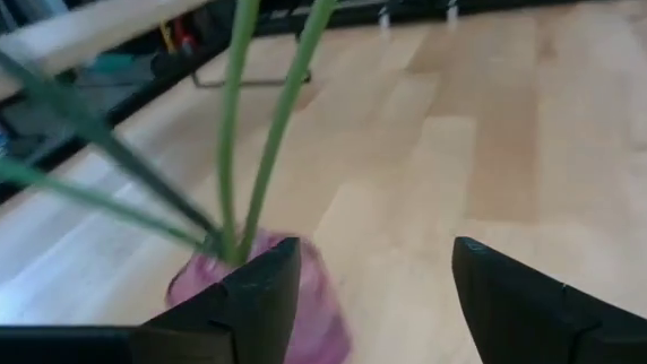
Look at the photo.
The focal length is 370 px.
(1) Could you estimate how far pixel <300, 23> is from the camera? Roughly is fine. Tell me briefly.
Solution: About 69 centimeters.
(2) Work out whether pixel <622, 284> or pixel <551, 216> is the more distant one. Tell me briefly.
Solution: The farther one is pixel <551, 216>.
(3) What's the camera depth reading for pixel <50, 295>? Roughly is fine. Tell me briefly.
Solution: It's about 27 centimeters away.
